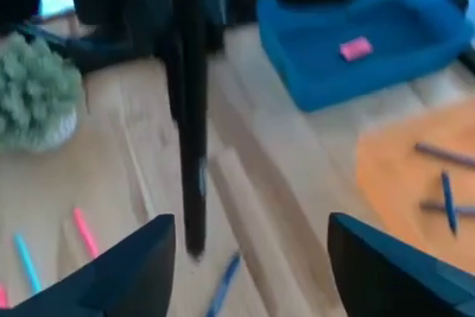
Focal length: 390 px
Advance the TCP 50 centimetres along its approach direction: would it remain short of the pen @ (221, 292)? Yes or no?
no
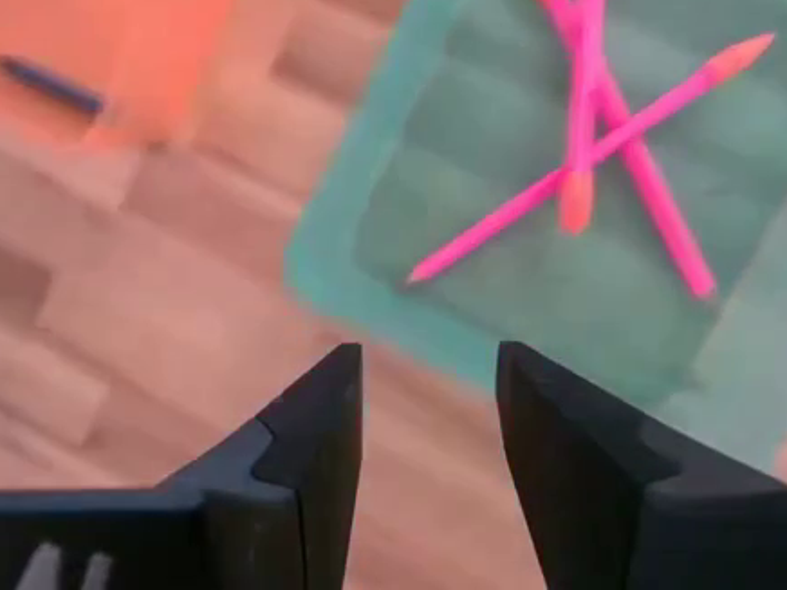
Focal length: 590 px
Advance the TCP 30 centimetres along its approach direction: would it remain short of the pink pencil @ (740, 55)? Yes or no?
no
